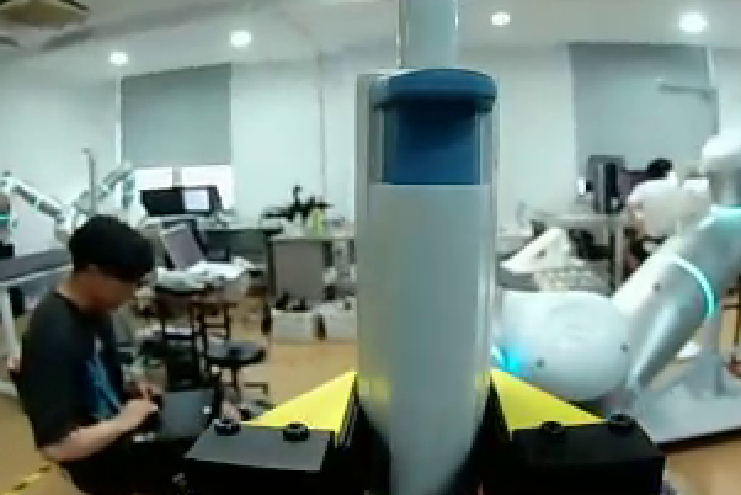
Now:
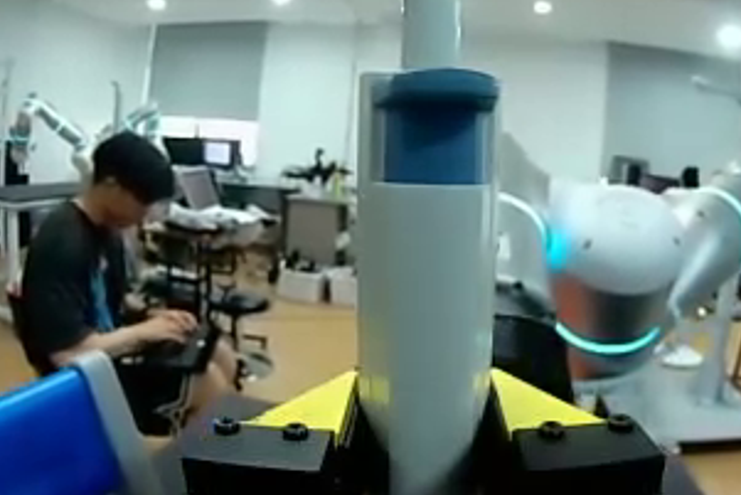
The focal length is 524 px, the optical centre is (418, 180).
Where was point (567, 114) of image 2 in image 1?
[537, 119]
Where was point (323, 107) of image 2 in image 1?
[294, 143]
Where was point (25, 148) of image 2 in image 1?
[7, 226]
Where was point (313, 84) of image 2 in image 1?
[282, 121]
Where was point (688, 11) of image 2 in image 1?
[646, 5]
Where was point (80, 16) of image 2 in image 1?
[44, 78]
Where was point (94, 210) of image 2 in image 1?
[82, 297]
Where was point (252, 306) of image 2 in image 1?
[249, 357]
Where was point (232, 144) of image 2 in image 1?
[210, 189]
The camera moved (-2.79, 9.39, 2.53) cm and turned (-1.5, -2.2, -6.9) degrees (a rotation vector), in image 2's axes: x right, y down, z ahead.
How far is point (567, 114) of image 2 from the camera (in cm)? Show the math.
Same point in image 1: (537, 119)
Lens distortion: small
Corrected for the turn = (537, 119) rotated by (1.5, 2.2, 6.9) degrees = (566, 121)
Shift in y = 121 - 114 = 7 px, too small to triangulate
Depth by eye ~ 522.4 cm
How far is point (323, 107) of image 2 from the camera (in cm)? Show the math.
Same point in image 1: (294, 143)
Lens distortion: small
Corrected for the turn = (294, 143) rotated by (1.5, 2.2, 6.9) degrees = (321, 116)
Shift in y = 116 - 107 = 9 px, too small to triangulate
Depth by eye ~ 542.8 cm
